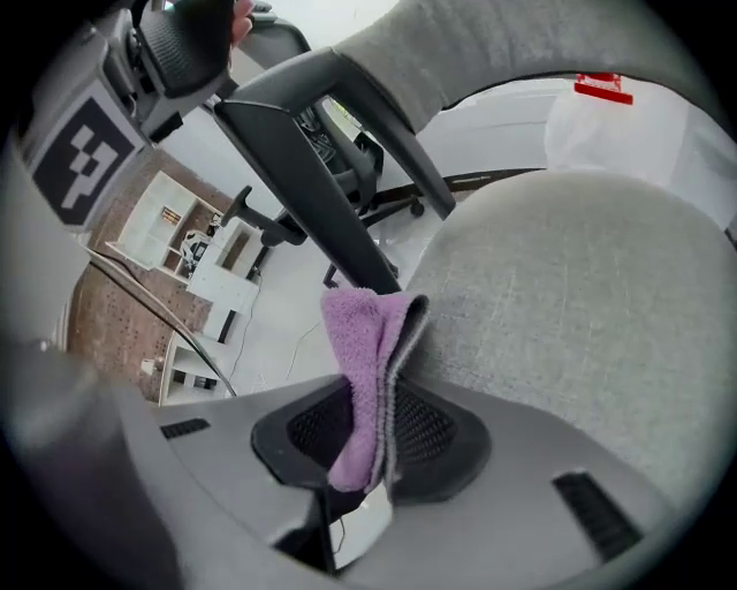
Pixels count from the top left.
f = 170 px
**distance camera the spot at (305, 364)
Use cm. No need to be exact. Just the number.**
94

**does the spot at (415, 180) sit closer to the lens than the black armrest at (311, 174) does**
no

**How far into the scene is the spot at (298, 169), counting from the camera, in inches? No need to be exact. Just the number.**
3

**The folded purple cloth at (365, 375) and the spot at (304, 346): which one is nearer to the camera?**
folded purple cloth at (365, 375)

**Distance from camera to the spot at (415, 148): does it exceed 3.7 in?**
yes

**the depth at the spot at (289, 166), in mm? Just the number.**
85

